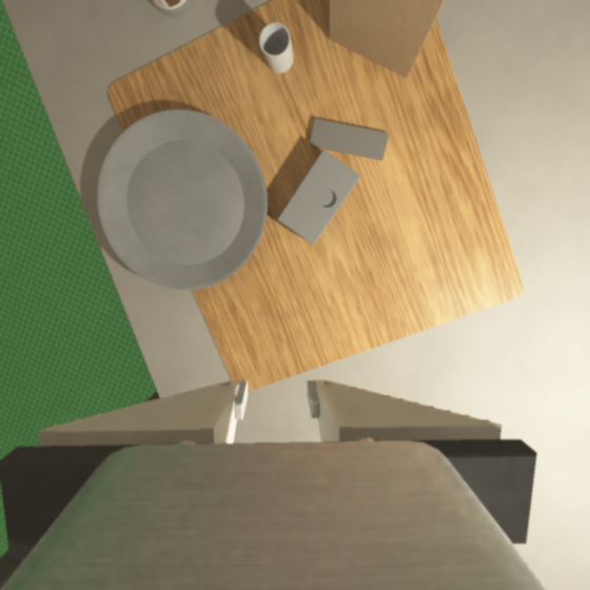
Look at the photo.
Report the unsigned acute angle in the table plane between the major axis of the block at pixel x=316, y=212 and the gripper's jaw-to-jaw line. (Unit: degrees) 56°
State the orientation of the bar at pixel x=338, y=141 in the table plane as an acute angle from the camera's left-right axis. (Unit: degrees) 12°
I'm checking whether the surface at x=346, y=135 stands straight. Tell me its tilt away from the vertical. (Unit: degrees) 90°
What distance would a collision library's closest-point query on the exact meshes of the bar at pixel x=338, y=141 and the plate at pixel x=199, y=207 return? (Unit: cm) 6 centimeters
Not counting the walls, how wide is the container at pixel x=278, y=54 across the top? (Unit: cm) 3 centimeters
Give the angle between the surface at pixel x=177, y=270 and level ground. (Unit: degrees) 23°
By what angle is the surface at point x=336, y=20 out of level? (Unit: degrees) 90°
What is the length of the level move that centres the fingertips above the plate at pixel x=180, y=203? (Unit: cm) 18 centimeters
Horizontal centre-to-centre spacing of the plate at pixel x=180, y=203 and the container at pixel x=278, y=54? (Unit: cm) 20 centimeters
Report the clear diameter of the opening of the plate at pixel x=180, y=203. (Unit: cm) 21 centimeters
